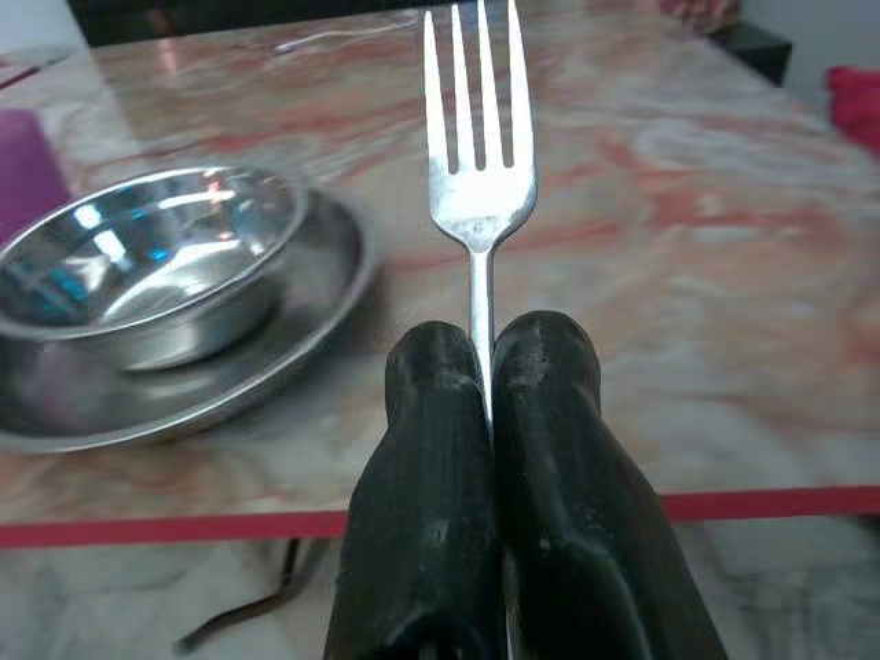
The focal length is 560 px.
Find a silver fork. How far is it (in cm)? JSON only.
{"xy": [477, 205], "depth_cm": 11.8}
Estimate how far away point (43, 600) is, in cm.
94.2
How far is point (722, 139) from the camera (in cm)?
38.1
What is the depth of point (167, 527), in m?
0.205
